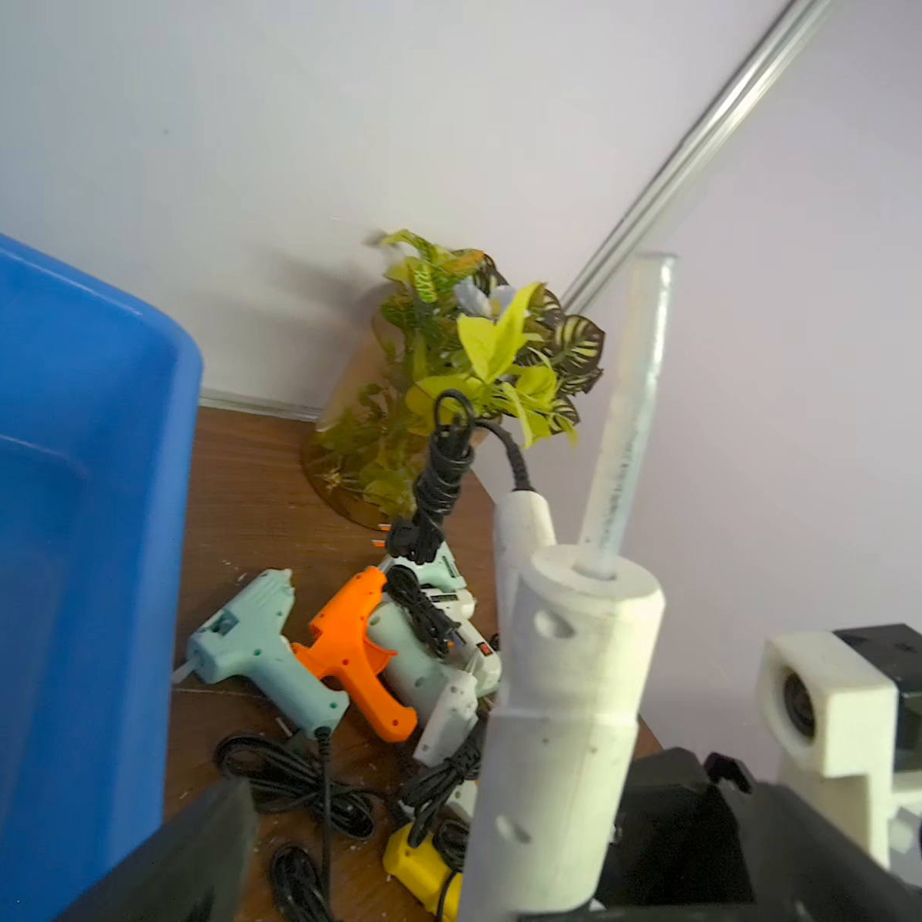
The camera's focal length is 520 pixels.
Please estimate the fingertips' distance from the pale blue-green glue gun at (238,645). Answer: I'd put it at 30.2cm.
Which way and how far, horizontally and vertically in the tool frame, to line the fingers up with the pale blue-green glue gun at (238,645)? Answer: Go 16.6cm to the left and 14.8cm down.
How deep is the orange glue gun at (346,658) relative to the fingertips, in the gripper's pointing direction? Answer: Around 23.9cm to go.
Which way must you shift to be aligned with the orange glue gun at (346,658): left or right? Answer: Looks like left.
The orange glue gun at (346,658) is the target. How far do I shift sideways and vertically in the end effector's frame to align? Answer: Go 10.8cm to the left and 19.1cm down.
